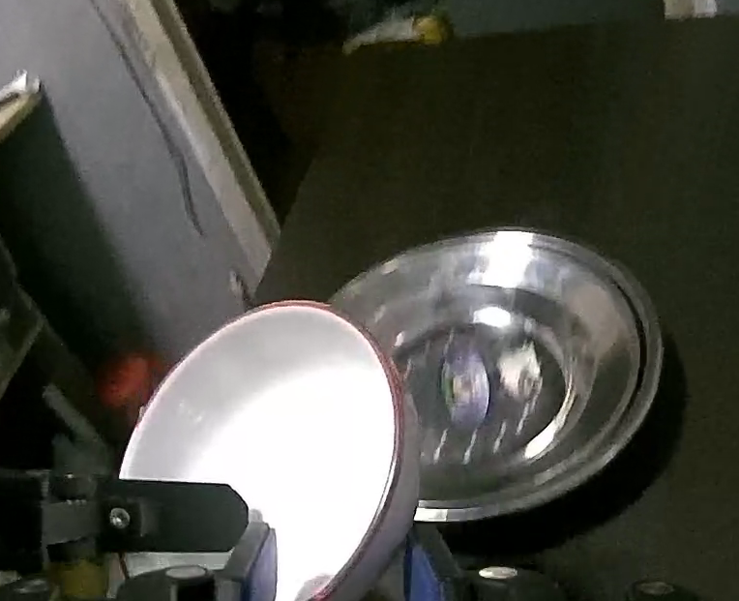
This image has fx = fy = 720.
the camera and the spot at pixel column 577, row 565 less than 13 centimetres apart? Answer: No.
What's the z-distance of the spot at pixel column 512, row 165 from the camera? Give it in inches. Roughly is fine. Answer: Approximately 18 inches.
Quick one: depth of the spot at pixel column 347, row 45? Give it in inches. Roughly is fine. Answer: Approximately 70 inches.
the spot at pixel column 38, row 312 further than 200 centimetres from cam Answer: No.
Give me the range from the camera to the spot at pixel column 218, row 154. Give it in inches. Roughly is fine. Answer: Approximately 44 inches.
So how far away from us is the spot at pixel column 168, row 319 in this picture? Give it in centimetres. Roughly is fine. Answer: Approximately 137 centimetres.
